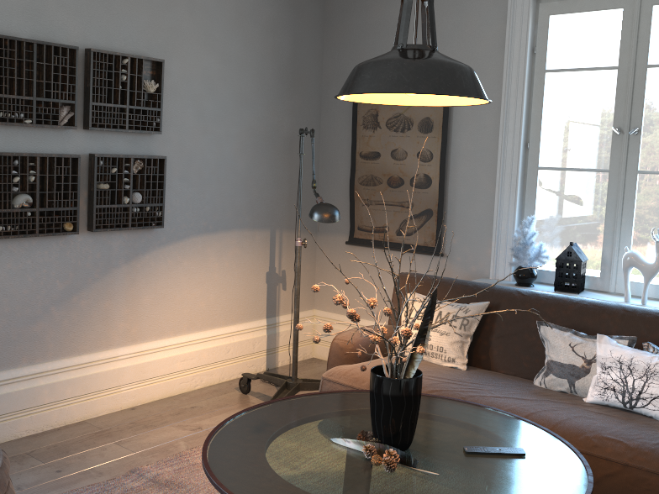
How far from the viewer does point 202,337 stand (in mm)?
4692

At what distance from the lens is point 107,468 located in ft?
11.3

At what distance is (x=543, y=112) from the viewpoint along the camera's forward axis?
4360mm

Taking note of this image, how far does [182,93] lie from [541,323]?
95.3 inches

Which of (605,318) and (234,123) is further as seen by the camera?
(234,123)

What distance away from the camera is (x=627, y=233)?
4091 mm

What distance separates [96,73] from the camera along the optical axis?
3.91 metres

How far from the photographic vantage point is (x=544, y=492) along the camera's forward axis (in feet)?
7.39

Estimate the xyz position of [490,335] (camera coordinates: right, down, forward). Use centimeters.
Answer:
(84, 46, 390)

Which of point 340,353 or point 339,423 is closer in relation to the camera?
point 339,423

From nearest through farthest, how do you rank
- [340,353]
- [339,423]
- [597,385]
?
[339,423], [597,385], [340,353]

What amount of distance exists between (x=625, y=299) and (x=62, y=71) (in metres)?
3.13

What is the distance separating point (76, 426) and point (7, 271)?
35.9 inches

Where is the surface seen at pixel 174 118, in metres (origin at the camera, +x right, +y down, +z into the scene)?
(-0.91, -0.75, 4.38)

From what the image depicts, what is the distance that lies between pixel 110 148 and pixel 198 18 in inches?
39.1

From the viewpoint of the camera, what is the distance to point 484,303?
12.7ft

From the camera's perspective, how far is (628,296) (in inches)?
154

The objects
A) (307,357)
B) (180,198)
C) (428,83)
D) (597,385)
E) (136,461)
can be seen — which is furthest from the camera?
(307,357)

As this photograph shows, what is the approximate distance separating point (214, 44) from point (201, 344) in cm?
186

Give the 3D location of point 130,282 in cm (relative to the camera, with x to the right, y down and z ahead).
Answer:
(-114, 20, 426)

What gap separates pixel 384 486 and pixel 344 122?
11.1ft

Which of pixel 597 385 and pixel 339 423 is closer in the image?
pixel 339 423

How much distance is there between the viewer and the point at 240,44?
186 inches
